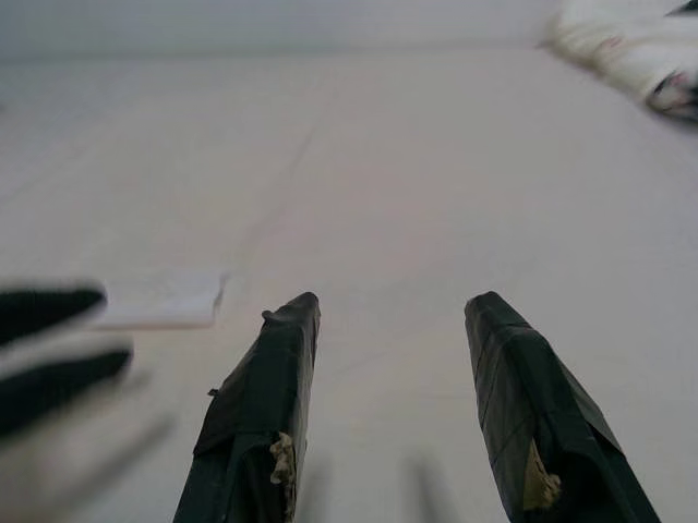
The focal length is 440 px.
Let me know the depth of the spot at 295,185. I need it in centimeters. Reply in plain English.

The spot at 295,185 has a depth from the camera of 43.5 centimeters.

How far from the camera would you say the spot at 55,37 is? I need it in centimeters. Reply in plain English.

The distance from the camera to the spot at 55,37 is 93.3 centimeters.

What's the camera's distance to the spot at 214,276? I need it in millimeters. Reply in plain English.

Measured from the camera, the spot at 214,276 is 321 millimeters away.

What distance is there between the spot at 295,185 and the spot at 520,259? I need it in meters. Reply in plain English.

As the crow flies, the spot at 295,185 to the spot at 520,259 is 0.225 meters.

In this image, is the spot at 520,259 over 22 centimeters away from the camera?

Yes.

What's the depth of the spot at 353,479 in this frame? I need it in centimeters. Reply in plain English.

The camera sees the spot at 353,479 at a depth of 19.5 centimeters.

